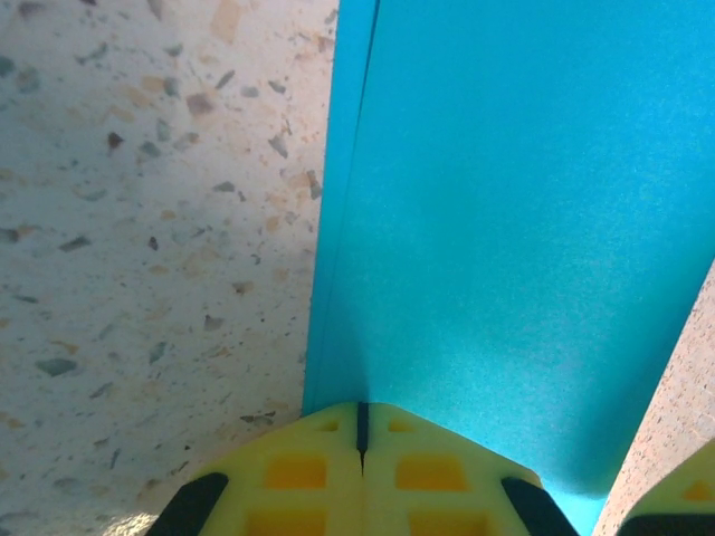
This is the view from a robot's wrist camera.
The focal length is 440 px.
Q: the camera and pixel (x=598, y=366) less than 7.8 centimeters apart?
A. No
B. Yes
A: A.
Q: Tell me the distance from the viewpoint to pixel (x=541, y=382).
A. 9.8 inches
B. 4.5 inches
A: B.
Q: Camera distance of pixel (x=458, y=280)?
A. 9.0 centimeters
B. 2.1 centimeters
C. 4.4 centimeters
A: A.
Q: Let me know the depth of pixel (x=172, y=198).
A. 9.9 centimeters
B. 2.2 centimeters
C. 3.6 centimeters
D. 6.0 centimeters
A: D.
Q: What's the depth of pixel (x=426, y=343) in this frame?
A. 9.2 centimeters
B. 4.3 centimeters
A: A.
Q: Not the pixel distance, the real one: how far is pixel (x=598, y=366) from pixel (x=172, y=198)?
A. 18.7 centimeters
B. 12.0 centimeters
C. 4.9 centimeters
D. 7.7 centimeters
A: B.
